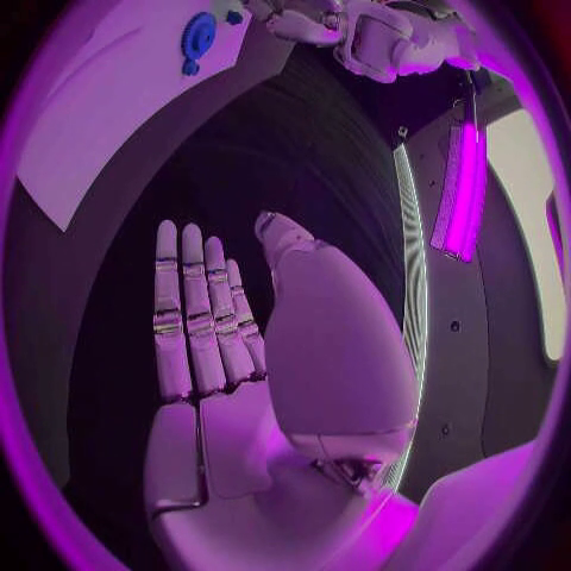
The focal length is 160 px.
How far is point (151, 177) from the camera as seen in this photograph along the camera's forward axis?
0.224 m

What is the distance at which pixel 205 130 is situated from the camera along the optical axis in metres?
0.302

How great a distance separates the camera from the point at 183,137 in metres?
0.249

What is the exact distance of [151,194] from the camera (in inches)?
9.05

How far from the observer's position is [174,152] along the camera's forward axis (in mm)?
252
